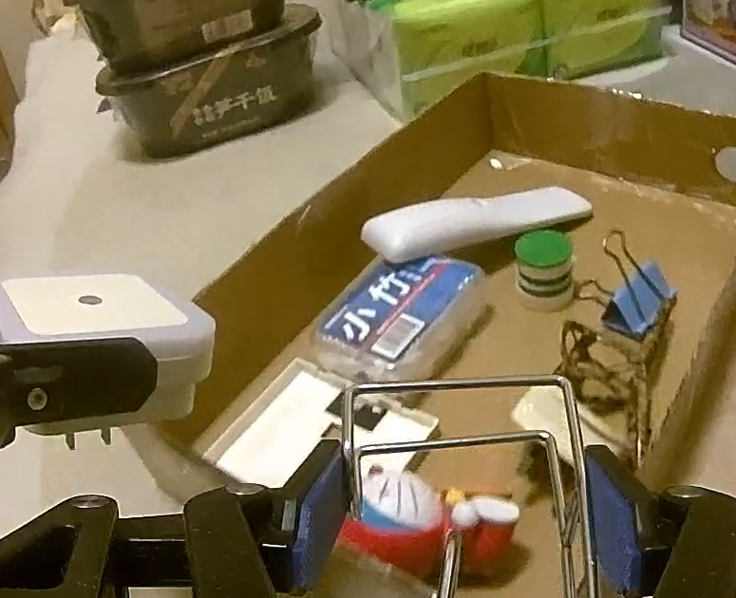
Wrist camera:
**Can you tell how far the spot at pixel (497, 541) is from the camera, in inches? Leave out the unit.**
9.4

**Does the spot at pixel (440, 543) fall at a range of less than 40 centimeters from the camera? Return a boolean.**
true

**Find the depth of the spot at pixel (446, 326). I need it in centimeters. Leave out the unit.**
33.6

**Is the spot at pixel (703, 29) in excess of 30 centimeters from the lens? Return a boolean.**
true

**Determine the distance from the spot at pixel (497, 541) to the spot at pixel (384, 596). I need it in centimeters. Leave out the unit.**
5.0

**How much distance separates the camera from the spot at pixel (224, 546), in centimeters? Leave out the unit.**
8.3

